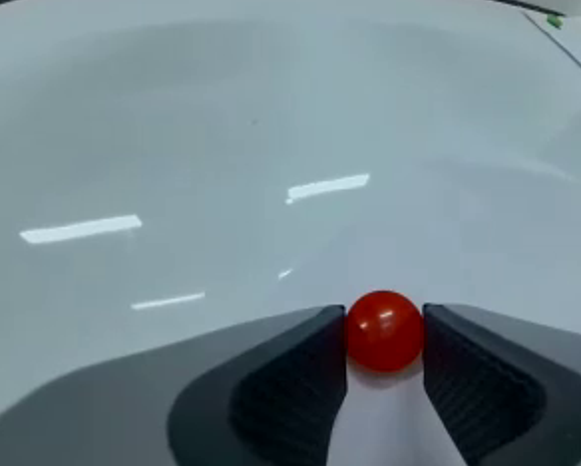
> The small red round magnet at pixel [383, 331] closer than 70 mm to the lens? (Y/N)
N.
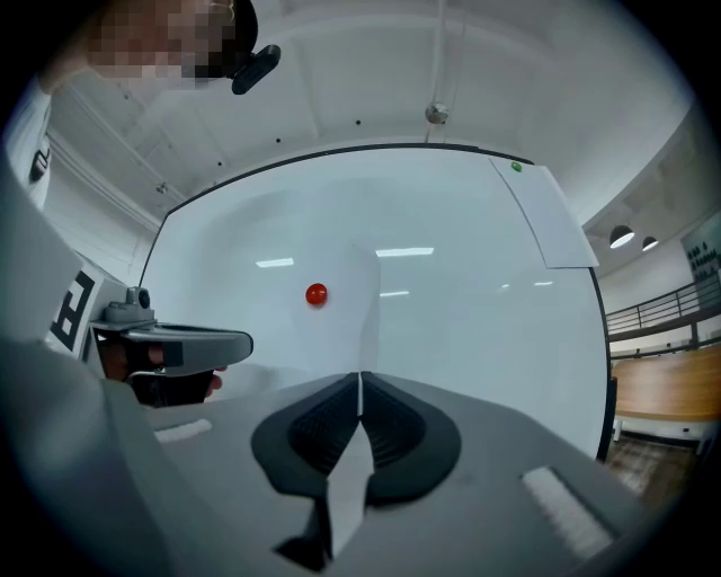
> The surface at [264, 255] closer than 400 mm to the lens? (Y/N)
Y.
